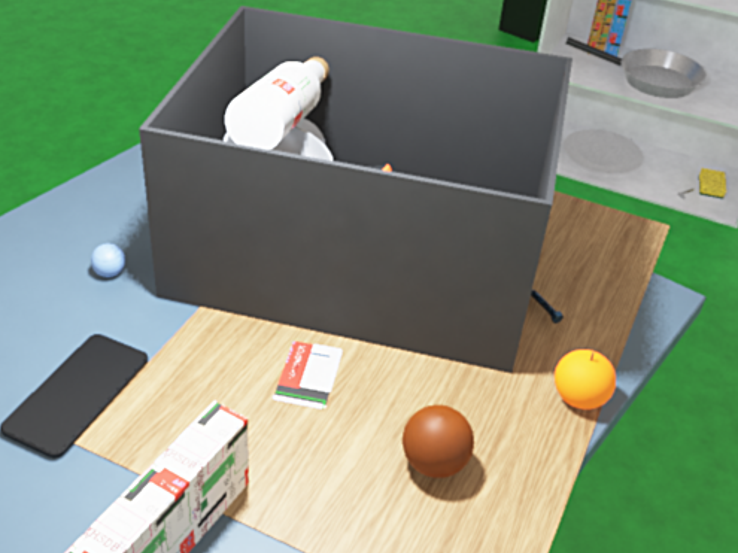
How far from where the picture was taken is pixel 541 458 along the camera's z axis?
90.2 cm

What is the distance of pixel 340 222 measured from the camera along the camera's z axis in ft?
2.99

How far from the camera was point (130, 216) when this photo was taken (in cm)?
114.8

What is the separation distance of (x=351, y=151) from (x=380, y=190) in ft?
1.14

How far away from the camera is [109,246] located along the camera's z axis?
1.04 m

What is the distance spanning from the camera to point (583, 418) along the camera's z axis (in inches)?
37.19

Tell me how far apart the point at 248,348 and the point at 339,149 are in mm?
342

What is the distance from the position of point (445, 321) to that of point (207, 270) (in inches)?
10.17

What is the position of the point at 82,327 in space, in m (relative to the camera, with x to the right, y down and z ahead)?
(-0.309, 0.055, 0.995)

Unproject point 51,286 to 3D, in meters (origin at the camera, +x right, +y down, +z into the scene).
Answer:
(-0.359, 0.012, 1.041)

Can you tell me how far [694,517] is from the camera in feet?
6.34

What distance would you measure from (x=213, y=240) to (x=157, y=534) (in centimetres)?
33.6

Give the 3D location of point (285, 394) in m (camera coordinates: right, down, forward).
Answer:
(-0.085, 0.119, 0.940)

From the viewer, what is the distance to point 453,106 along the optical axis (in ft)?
3.72

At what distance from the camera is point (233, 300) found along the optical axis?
1.01 meters

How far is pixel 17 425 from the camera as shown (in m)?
0.88
